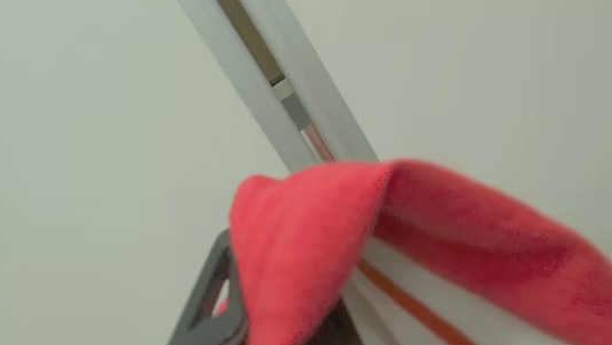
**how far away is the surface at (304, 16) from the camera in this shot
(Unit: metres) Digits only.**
0.541

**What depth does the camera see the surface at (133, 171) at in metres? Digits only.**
0.510

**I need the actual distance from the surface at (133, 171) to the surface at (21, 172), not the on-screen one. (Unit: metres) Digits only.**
0.101

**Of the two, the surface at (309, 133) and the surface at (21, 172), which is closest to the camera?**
surface at (21, 172)

